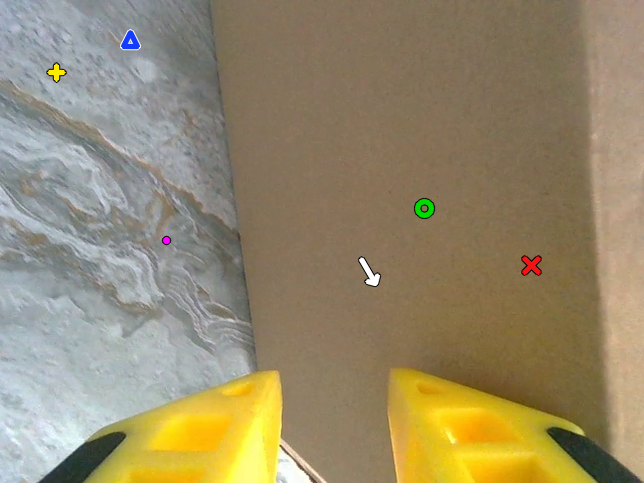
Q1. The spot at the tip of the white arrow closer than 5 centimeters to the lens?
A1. No.

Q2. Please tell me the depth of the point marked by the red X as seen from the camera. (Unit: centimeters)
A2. 6.9 centimeters.

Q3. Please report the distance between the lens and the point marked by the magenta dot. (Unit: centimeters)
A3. 17.8 centimeters.

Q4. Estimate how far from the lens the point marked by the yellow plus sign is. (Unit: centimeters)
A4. 15.5 centimeters.

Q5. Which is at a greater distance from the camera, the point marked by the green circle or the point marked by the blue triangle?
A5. The point marked by the blue triangle.

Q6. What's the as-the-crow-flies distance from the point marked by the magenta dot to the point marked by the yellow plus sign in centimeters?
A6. 7.9 centimeters.

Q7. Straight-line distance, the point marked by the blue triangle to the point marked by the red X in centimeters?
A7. 18.3 centimeters.

